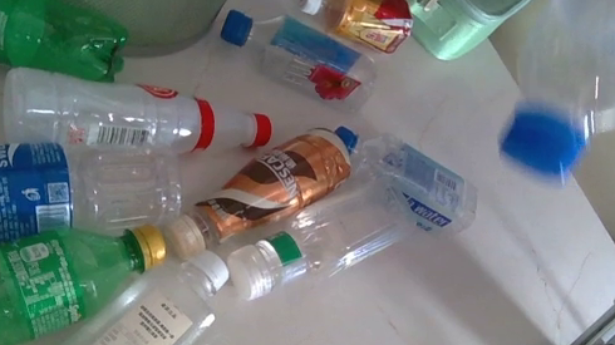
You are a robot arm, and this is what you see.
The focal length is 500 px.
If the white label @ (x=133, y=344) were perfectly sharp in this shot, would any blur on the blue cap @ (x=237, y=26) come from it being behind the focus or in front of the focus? Behind the focus
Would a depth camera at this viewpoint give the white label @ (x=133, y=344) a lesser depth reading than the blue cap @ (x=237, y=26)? Yes
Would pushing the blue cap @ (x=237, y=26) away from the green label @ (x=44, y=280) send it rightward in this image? Yes
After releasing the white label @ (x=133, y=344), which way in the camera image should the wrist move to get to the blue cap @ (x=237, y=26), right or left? Right
